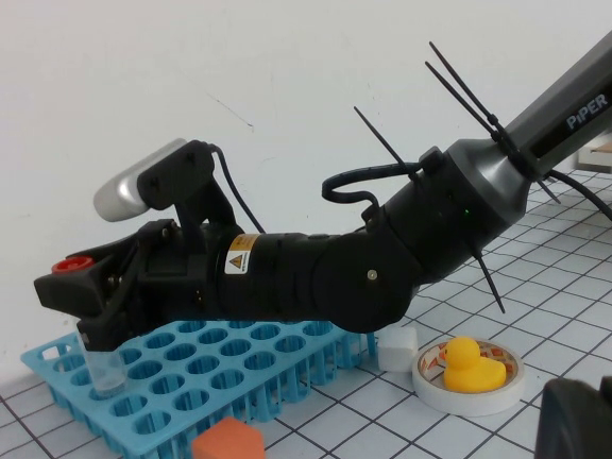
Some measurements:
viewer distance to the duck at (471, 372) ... 0.521 m.
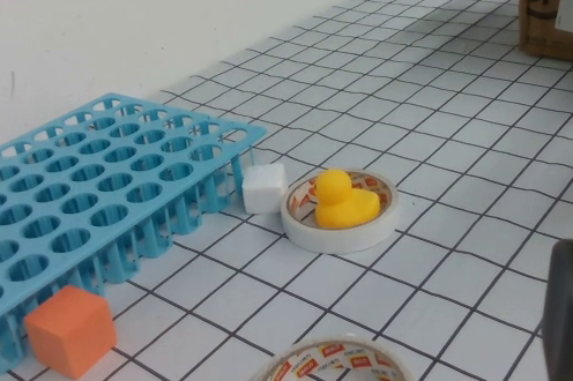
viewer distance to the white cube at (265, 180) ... 0.563 m.
